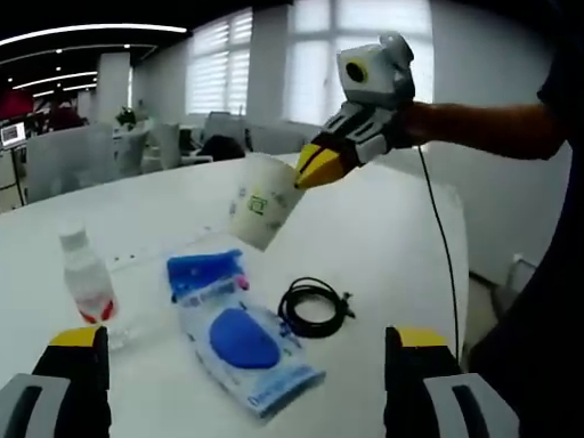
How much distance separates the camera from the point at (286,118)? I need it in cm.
290.8 cm
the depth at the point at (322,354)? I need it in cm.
29.8 cm
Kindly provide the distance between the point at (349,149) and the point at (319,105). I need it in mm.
2677 mm
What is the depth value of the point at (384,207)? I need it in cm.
84.7 cm
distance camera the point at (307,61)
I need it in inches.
97.2 in
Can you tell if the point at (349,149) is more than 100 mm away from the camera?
yes
